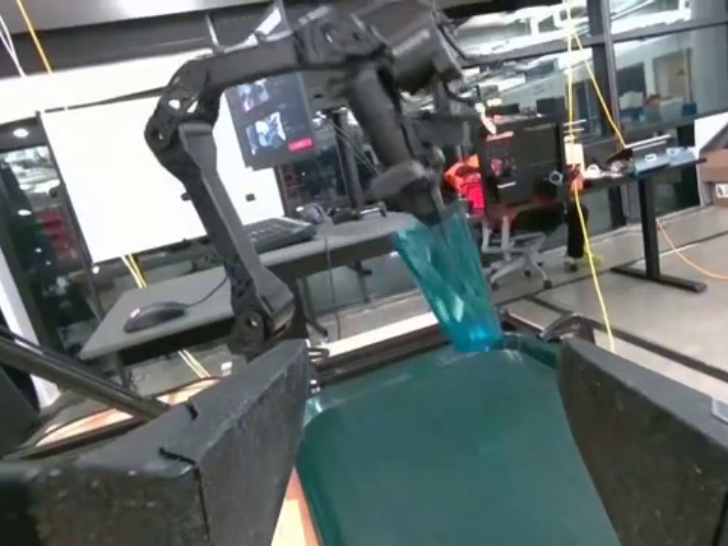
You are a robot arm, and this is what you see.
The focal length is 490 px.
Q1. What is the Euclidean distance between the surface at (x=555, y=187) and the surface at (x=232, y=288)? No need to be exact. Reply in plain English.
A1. The segment joining the surface at (x=555, y=187) and the surface at (x=232, y=288) has a length of 208 centimeters.

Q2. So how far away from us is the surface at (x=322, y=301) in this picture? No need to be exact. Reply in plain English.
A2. The picture puts the surface at (x=322, y=301) at a depth of 343 centimeters.

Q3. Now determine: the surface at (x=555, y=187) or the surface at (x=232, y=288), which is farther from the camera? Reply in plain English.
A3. Out of the surface at (x=555, y=187) and the surface at (x=232, y=288), the one further from the camera is the surface at (x=555, y=187).

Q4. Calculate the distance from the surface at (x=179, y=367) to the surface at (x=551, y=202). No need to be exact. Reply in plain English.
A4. The surface at (x=179, y=367) and the surface at (x=551, y=202) sit about 197 centimeters from each other.

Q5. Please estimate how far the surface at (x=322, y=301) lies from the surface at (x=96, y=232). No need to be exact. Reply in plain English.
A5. The surface at (x=96, y=232) lies at a distance from the surface at (x=322, y=301) of about 146 centimeters.

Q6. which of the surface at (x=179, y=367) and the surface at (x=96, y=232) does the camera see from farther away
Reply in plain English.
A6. Comparing how far the surface at (x=179, y=367) and the surface at (x=96, y=232) are from the camera, the farther is the surface at (x=96, y=232).

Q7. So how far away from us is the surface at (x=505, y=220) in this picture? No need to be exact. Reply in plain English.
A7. The camera is separated from the surface at (x=505, y=220) by 250 centimeters.

